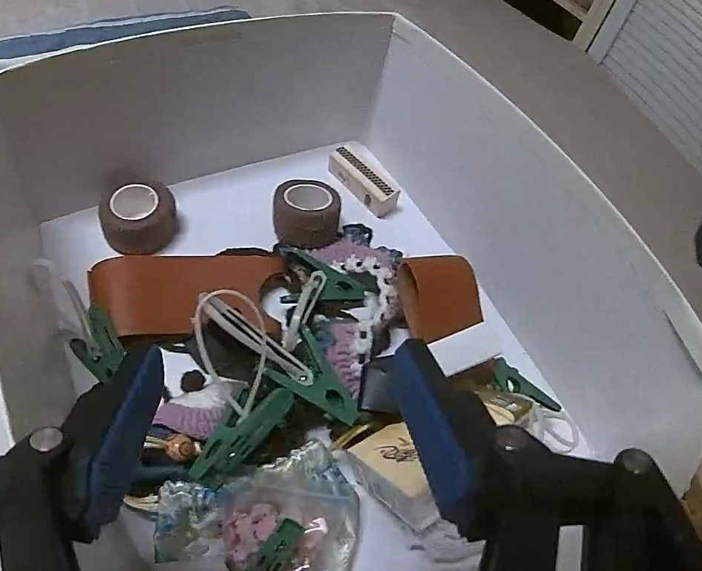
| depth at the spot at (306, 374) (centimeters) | 21 |
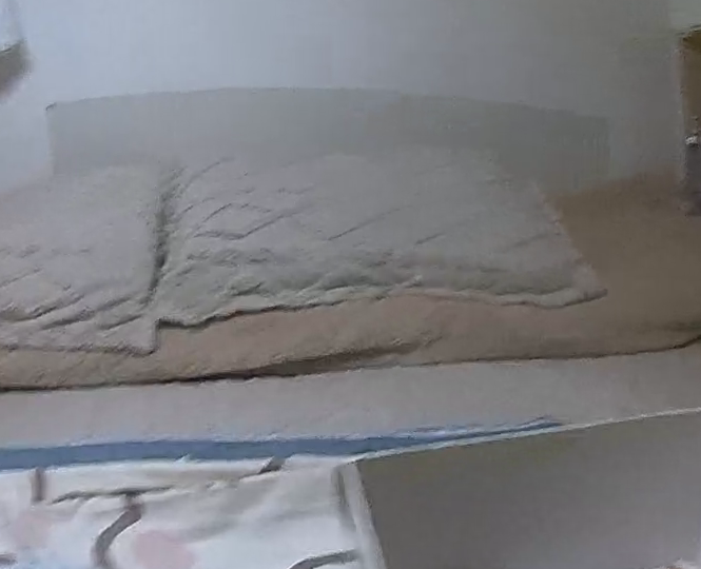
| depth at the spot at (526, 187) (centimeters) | 114 |
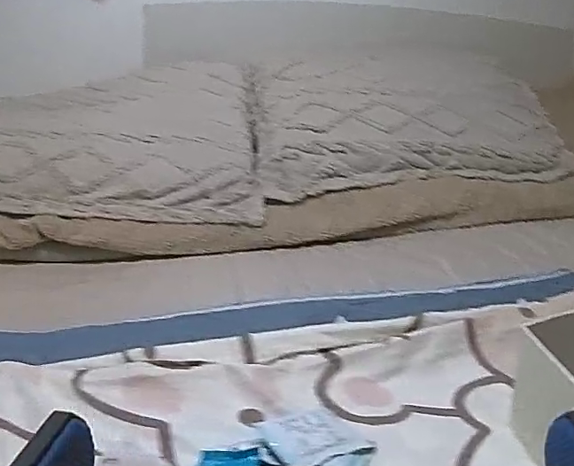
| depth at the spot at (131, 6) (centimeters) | 113 |
